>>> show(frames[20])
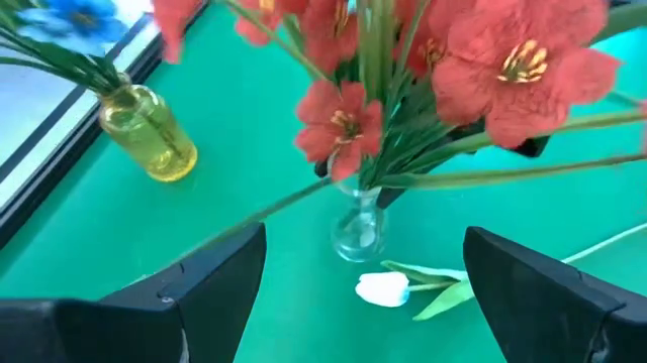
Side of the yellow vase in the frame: left.
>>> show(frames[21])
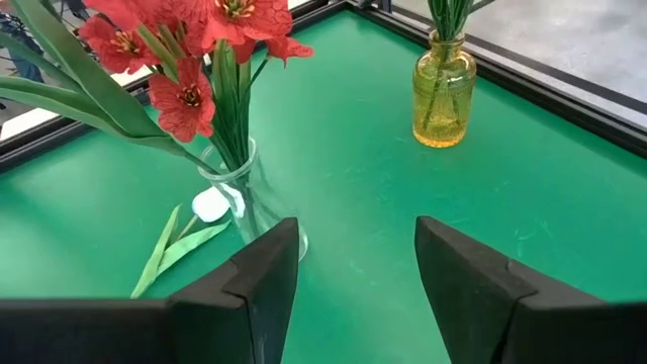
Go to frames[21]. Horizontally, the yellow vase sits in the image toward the right.
